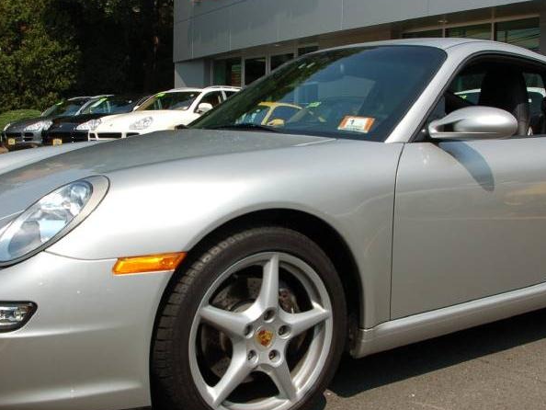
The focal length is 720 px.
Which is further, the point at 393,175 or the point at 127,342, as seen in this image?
the point at 393,175

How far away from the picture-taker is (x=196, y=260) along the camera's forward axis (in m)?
2.31

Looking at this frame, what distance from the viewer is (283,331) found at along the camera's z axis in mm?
2525

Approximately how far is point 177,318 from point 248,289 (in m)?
0.35

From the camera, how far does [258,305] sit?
97.3 inches

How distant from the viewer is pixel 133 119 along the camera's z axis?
42.3 ft

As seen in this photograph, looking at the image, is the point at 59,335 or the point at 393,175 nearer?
the point at 59,335

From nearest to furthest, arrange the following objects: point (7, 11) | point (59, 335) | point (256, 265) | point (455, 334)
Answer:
point (59, 335)
point (256, 265)
point (455, 334)
point (7, 11)

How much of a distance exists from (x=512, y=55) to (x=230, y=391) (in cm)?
217

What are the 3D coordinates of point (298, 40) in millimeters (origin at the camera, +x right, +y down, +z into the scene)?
(654, -4270, 18638)

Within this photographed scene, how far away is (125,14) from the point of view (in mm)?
26489

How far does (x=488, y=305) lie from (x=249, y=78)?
785 inches

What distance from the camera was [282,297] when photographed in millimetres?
2590

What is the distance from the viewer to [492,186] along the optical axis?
119 inches

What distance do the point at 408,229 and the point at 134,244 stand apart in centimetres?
111

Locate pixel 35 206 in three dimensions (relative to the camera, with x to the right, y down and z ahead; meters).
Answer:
(-0.78, 0.00, 2.34)

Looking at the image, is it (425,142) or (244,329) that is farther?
(425,142)

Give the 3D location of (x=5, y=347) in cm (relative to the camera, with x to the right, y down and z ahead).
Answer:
(-78, 42, 208)

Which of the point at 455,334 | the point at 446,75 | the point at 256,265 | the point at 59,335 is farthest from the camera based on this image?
the point at 455,334

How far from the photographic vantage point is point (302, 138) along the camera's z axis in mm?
2933

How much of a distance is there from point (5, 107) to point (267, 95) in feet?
78.8

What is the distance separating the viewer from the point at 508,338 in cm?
370

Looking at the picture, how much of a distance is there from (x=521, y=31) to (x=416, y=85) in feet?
39.3
